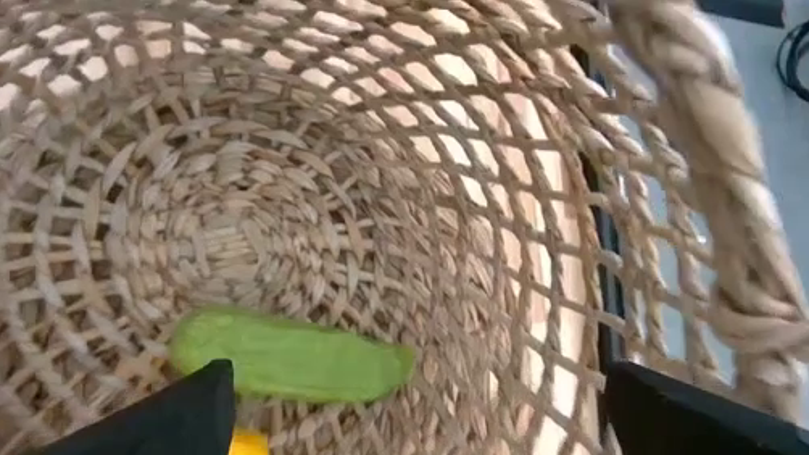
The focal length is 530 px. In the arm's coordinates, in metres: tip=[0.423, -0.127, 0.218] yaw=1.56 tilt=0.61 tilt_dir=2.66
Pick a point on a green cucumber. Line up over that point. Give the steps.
Green cucumber: pixel (290, 355)
Spot straight below the gripper: (302, 383)
Gap right in the image ≈ -0.006 m
Gap up in the image ≈ 0.014 m
Image right, in the arm's axes = (cos(yaw), sin(yaw)) = (cos(1.56), sin(1.56)) = (0.011, 1.000)
Image up, in the arm's axes = (-sin(yaw), cos(yaw)) = (-1.000, 0.011)
Move = gap right × image right + gap up × image up = -0.006 × (0.011, 1.000) + 0.014 × (-1.000, 0.011) = (-0.014, -0.006) m
Target = tip + move = (0.423, -0.127) + (-0.014, -0.006) = (0.409, -0.133) m
Distance to move = √((-0.014)² + (-0.006)²) = 0.015 m
Lined up to begin with (within 0.02 m)? 0.015 < 0.02, so yes
